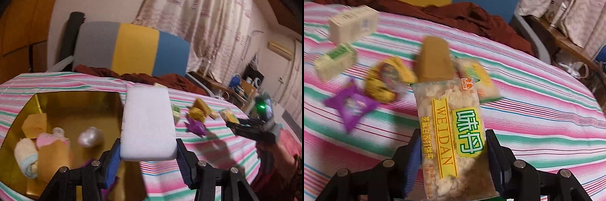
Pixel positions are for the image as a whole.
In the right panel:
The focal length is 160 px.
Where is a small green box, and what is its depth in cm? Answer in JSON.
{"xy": [336, 61], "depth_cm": 18.2}
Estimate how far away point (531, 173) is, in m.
0.066
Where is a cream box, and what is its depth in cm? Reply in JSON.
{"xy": [353, 26], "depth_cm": 23.4}
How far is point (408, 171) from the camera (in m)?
0.071
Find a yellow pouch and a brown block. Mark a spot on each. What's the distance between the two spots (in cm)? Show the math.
Yellow pouch: at (389, 78), depth ≈ 17.4 cm
Brown block: at (434, 62), depth ≈ 22.1 cm
Difference in the image plane ≈ 5.4 cm
Depth difference = 22.1 − 17.4 = 4.7 cm
Straight-line distance = √(difference in the image plane² + depth difference²) = √(5.4² + 4.7²) = 7.2 cm
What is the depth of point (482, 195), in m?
0.086
